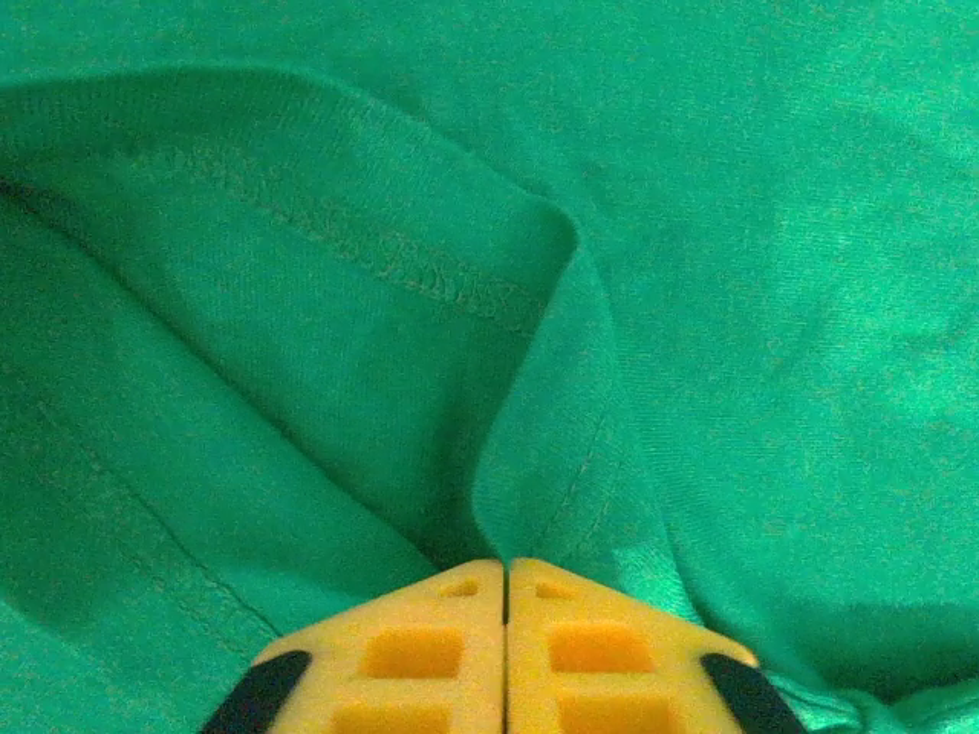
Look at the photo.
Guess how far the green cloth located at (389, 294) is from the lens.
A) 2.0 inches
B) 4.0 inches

B

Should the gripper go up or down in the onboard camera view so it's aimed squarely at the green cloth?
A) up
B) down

A

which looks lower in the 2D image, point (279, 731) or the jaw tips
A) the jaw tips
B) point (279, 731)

B

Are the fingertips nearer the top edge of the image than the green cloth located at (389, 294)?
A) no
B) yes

A

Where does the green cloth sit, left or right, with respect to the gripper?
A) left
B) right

A

